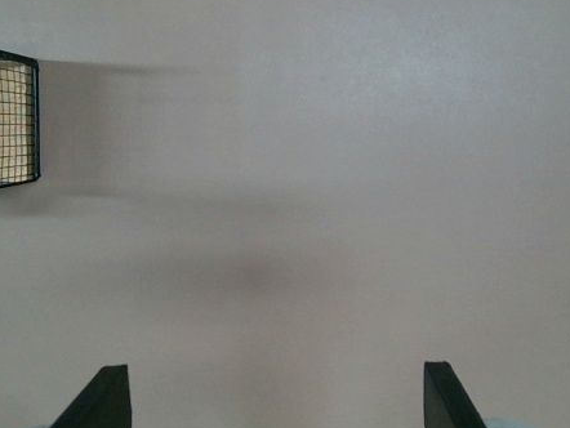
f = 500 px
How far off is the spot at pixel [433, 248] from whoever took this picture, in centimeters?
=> 64.9 cm
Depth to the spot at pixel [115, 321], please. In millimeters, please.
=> 704 mm
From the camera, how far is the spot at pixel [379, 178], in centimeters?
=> 63.8 cm
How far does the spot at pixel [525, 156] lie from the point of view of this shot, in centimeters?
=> 61.8 cm
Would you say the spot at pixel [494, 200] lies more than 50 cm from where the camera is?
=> yes
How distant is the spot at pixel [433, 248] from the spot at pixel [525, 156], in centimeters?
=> 16.5 cm
